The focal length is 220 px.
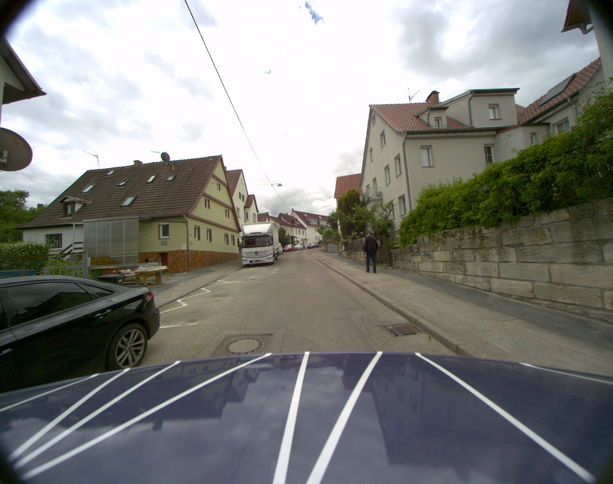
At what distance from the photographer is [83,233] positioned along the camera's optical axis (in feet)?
53.6

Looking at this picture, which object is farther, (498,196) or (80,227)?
(80,227)

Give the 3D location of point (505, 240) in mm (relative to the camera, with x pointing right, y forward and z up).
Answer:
(3932, 4273, 77)

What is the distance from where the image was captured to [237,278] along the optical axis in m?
11.4

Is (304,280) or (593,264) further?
(304,280)

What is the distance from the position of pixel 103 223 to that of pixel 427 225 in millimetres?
19484

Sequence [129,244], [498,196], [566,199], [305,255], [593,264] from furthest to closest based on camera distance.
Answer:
[305,255]
[129,244]
[498,196]
[566,199]
[593,264]

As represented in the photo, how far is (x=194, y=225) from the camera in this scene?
655 inches

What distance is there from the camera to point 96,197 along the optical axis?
1865cm

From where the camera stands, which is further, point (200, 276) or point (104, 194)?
point (104, 194)

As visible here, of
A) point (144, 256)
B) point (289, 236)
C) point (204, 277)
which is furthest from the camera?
point (289, 236)

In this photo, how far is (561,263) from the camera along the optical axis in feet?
11.0

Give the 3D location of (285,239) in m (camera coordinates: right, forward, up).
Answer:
(-4.87, 46.46, 1.05)

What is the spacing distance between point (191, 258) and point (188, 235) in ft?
5.78

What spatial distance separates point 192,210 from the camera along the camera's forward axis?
15.8 metres

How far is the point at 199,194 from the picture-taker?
17.1 metres

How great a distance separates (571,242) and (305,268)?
11.6m

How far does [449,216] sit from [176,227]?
16.6 meters

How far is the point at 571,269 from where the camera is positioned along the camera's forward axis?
10.7 feet

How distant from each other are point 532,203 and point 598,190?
68cm

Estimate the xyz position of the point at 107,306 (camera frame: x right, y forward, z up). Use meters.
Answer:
(-2.58, 2.77, -0.80)

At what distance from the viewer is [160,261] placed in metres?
15.8

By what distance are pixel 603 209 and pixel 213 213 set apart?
2100 cm
